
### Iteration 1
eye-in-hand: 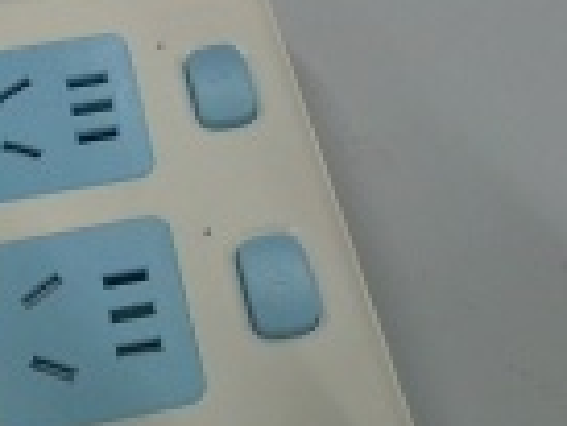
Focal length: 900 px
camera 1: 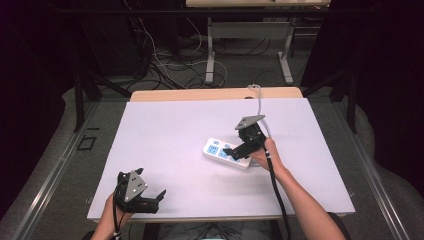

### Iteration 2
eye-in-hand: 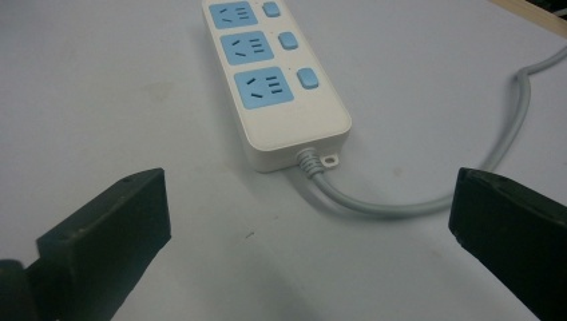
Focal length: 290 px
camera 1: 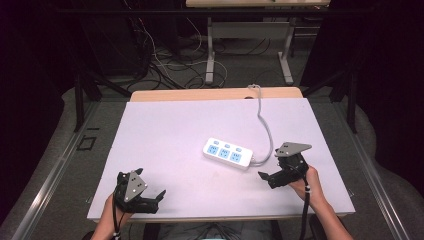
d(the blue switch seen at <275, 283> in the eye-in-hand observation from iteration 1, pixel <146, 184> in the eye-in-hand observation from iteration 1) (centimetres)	3
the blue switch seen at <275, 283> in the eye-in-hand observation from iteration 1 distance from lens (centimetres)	15
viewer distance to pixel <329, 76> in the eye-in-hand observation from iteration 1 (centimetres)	21
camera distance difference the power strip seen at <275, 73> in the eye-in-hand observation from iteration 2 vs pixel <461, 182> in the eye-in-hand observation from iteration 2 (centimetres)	12
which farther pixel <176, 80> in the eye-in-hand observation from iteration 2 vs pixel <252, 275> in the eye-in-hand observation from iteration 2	pixel <176, 80> in the eye-in-hand observation from iteration 2
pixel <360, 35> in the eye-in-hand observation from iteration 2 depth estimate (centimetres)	28
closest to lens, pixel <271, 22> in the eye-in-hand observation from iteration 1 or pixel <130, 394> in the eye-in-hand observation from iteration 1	pixel <130, 394> in the eye-in-hand observation from iteration 1
